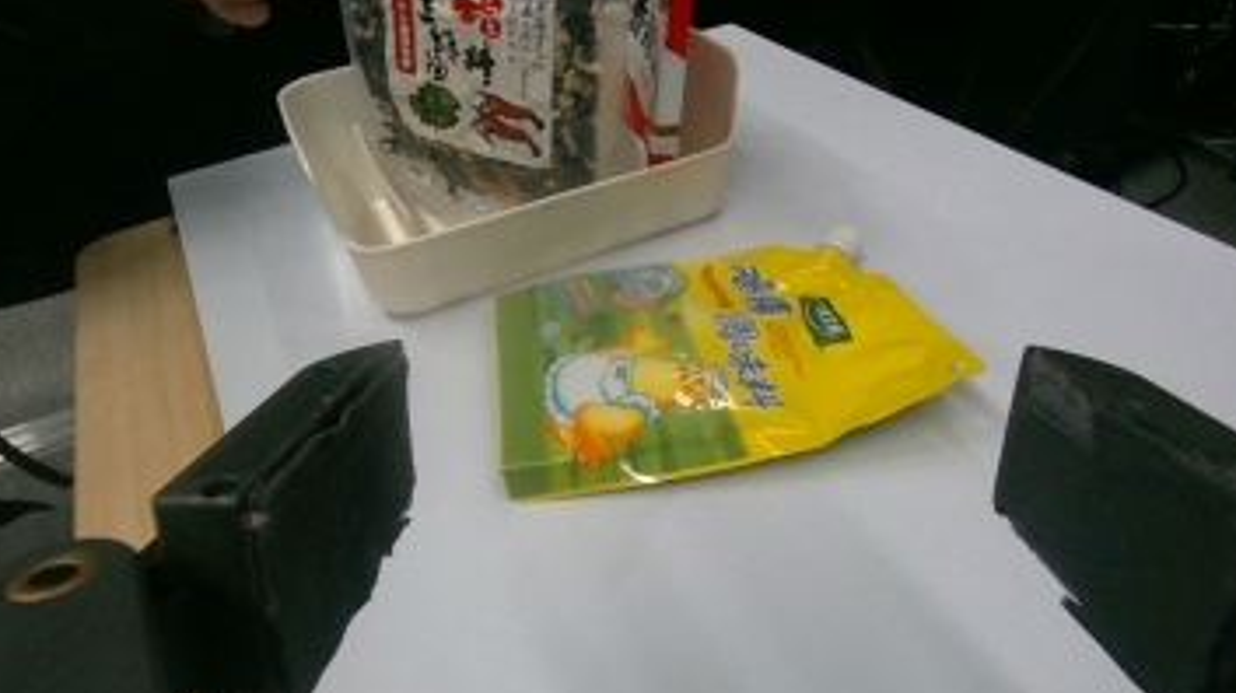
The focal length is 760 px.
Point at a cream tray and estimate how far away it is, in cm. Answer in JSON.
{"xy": [446, 264], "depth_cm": 38.1}
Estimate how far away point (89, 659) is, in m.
0.051
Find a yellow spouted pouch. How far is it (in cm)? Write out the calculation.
Pixel: (698, 365)
Edge pixels: (501, 398), (939, 325)
Size in the image = sqrt((939 - 501)**2 + (398 - 325)**2) = 444 px
Actual size ~ 20.0 cm
Depth = focal length * actual size / size in the image = 760 * 20.0 / 444 = 34.2 cm
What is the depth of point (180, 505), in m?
0.062
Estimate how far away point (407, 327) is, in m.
0.402
